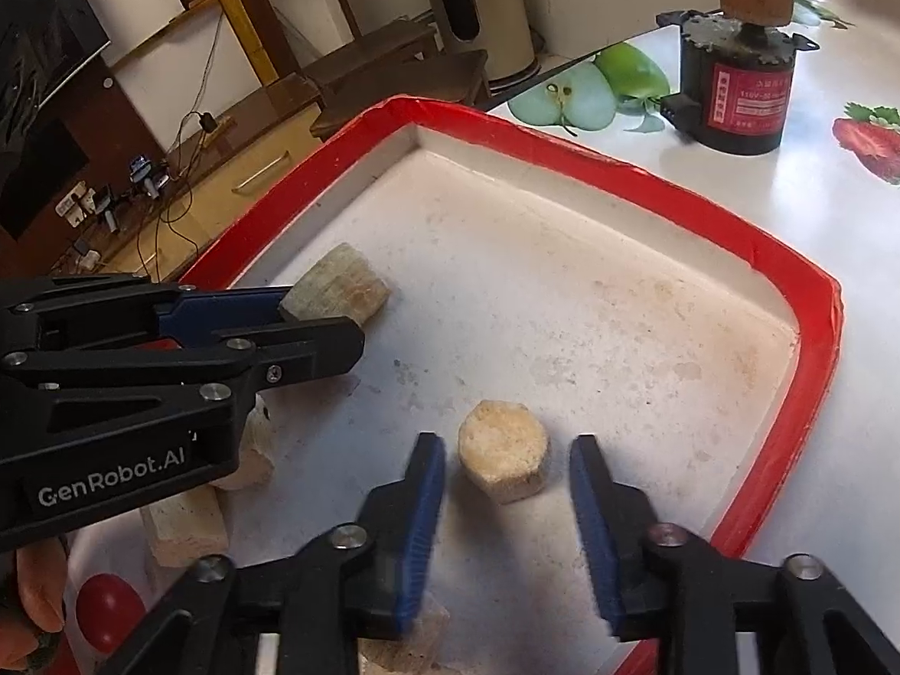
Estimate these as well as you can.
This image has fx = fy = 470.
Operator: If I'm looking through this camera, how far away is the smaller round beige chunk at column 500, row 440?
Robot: approx. 12.0 centimeters
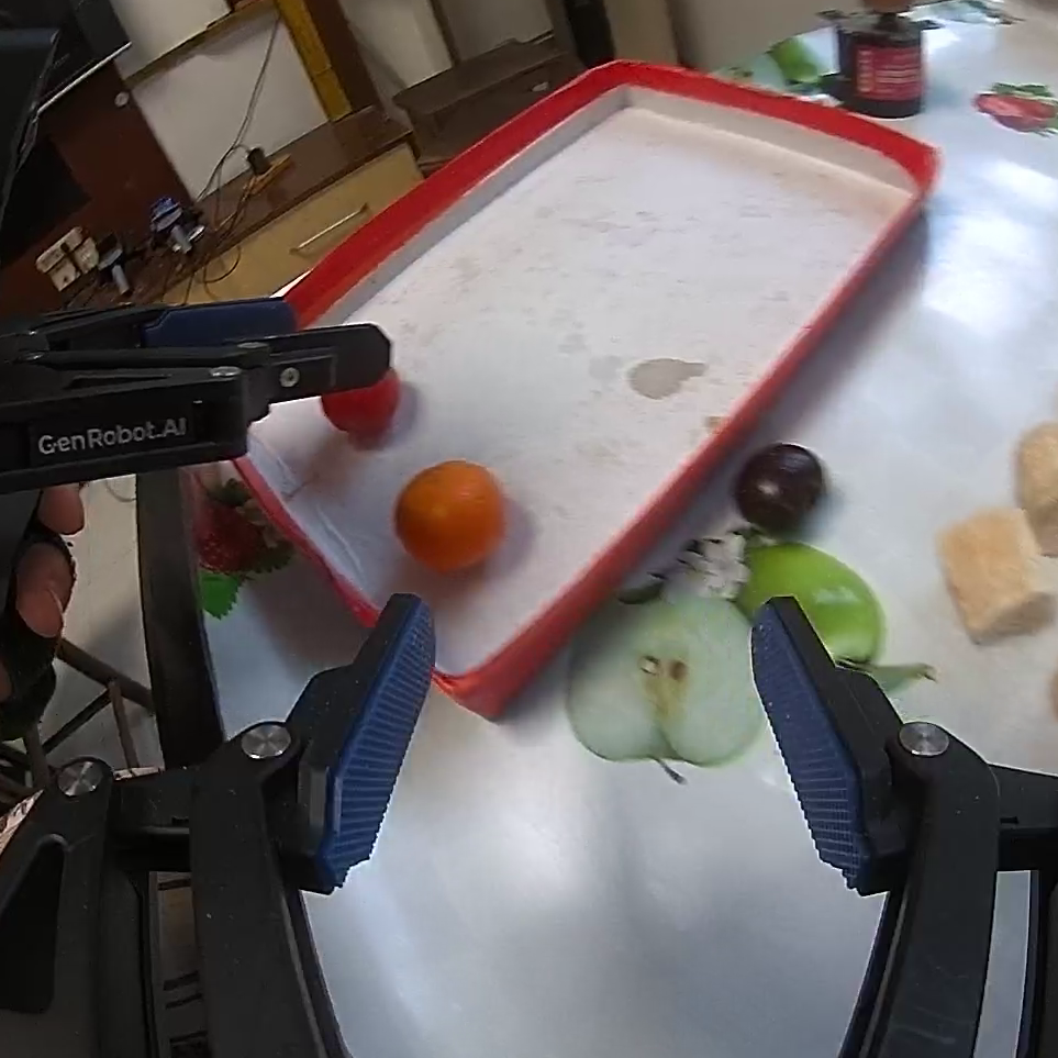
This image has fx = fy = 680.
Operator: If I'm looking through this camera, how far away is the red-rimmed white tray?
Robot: approx. 28.1 centimeters
